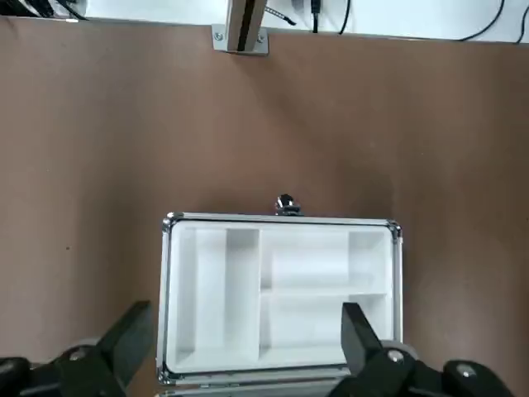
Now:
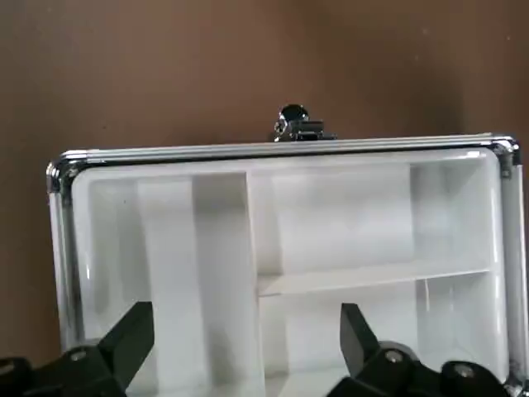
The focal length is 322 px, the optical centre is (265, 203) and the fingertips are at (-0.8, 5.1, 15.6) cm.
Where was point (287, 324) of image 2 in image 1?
[271, 318]
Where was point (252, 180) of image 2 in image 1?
[262, 234]
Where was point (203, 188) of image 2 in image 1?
[233, 234]
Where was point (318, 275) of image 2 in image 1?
[292, 289]
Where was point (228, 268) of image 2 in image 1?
[242, 281]
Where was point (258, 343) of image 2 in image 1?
[254, 327]
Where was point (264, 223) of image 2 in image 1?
[265, 257]
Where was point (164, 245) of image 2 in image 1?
[208, 264]
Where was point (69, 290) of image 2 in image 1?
[165, 287]
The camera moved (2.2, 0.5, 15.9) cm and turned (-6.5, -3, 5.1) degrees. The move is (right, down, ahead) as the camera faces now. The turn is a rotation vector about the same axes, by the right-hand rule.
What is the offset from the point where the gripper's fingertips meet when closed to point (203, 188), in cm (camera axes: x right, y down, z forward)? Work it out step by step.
Same point in image 1: (233, 234)
Lens distortion: small
Without the rotation = (233, 234) rotated by (6.5, 3, -5.1) degrees = (251, 199)
Shift in x = 251 - 203 = 48 px
Pixels from centre = 251 - 265 = -14 px
Depth = (focal length * move right - pixels from centre * move ahead) / shift = (322 * 2.2 - (-14) * 15.9) / 48 = (708.4 - (-222.6)) / 48 = 931 / 48 = 19.4 cm
Right of the camera = (x - centre x) * depth / focal length = (203 - 265) * 19.4 / 322 = -3.7 cm
Down from the camera = (y - centre y) * depth / focal length = (188 - 203) * 19.4 / 322 = -0.9 cm
From the fingertips = (right, down, depth) - fingertips = (-3.7, -0.9, 19.4) - (-0.8, 5.1, 15.6) = (-2.9, -6.0, 3.8) cm
Would closing now pinch that exact spot? no
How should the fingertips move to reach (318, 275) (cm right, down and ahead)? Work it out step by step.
Same point in image 1: (292, 289)
Lens distortion: small
Without the rotation = (292, 289) rotated by (6.5, 3, -5.1) degrees = (314, 248)
Shift in y = 248 - 275 = -27 px
Pixels from centre = 248 - 203 = 45 px
Depth = (focal length * move down - pixels from centre * move ahead) / shift = (322 * 0.5 - 45 * 15.9) / (-27) = (161 - 715.5) / (-27) = -554.5 / (-27) = 20.5 cm
Right of the camera = (x - centre x) * depth / focal length = (318 - 265) * 20.5 / 322 = 3.4 cm
Down from the camera = (y - centre y) * depth / focal length = (275 - 203) * 20.5 / 322 = 4.6 cm
From the fingertips = (right, down, depth) - fingertips = (3.4, 4.6, 20.5) - (-0.8, 5.1, 15.6) = (4.2, -0.5, 4.9) cm
Would closing now pinch that exact spot? no
